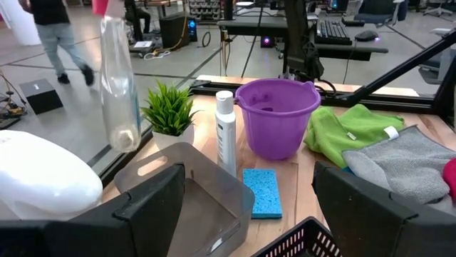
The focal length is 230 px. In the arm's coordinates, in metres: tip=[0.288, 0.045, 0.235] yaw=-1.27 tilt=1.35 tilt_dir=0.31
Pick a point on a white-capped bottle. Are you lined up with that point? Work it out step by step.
White-capped bottle: at (225, 116)
Where the gripper would land if lowered straight down: below the picture
Gap right in the picture ≈ -0.023 m
Gap up in the picture ≈ 0.232 m
Picture right, in the arm's axes = (cos(yaw), sin(yaw)) = (cos(-1.27), sin(-1.27)) = (0.296, -0.955)
Picture up, in the arm's axes = (-sin(yaw), cos(yaw)) = (0.955, 0.296)
Move = gap right · picture right + gap up · picture up = -0.023 · (0.296, -0.955) + 0.232 · (0.955, 0.296) = (0.215, 0.091) m
New position = tip + move = (0.288, 0.045) + (0.215, 0.091) = (0.503, 0.136) m
Length of the move = √(0.215² + 0.091²) = 0.233 m
Lined up (within 0.02 m)? 0.233 ≥ 0.02, so no
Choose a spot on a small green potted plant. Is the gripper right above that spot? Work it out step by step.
Small green potted plant: at (168, 115)
Where the gripper would land if lowered straight down: below the picture
Gap right in the picture ≈ -0.137 m
Gap up in the picture ≈ 0.311 m
Picture right, in the arm's axes = (cos(yaw), sin(yaw)) = (cos(-1.27), sin(-1.27)) = (0.296, -0.955)
Picture up, in the arm's axes = (-sin(yaw), cos(yaw)) = (0.955, 0.296)
Move = gap right · picture right + gap up · picture up = -0.137 · (0.296, -0.955) + 0.311 · (0.955, 0.296) = (0.256, 0.223) m
New position = tip + move = (0.288, 0.045) + (0.256, 0.223) = (0.544, 0.268) m
Length of the move = √(0.256² + 0.223²) = 0.340 m
Lined up (within 0.02 m)? 0.340 ≥ 0.02, so no
